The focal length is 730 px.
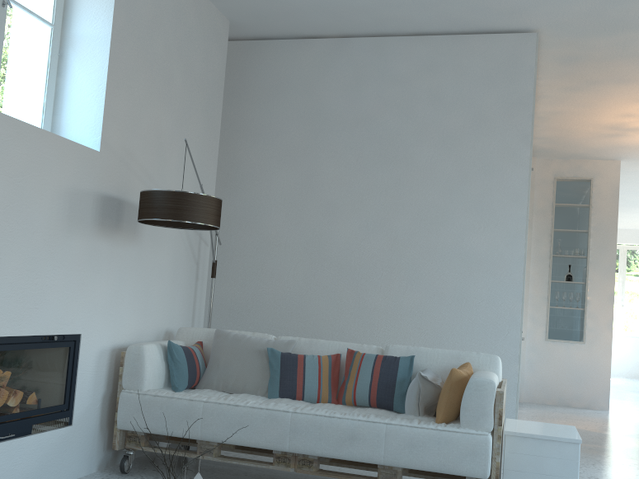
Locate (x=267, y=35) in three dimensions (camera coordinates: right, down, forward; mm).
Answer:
(-427, -1672, 6028)

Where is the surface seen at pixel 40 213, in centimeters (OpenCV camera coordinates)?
(-139, -13, 363)

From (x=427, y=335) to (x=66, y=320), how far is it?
268 cm

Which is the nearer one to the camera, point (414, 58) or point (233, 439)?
point (233, 439)

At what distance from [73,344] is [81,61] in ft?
5.29

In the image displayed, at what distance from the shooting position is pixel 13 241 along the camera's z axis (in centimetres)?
345

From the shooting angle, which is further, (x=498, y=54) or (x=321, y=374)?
(x=498, y=54)

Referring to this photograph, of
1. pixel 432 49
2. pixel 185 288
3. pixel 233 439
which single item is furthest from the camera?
pixel 432 49

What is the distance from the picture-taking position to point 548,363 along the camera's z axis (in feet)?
31.3

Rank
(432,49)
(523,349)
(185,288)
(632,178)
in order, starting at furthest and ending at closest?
(632,178), (523,349), (432,49), (185,288)

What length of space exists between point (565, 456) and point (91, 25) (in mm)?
3495

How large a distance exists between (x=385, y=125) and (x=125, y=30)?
219cm

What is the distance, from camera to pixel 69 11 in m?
4.26

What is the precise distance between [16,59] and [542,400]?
308 inches

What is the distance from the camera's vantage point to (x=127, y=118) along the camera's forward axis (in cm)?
438

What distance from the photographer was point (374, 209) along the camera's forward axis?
5.66 metres

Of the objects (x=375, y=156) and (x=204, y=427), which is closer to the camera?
(x=204, y=427)

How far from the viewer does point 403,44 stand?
5.74 metres

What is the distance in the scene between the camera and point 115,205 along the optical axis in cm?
429

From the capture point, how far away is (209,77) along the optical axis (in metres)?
5.47

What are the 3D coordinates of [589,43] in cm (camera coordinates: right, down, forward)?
(208, -151, 568)

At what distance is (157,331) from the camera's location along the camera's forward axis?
4.86 meters

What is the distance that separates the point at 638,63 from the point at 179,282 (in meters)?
4.10
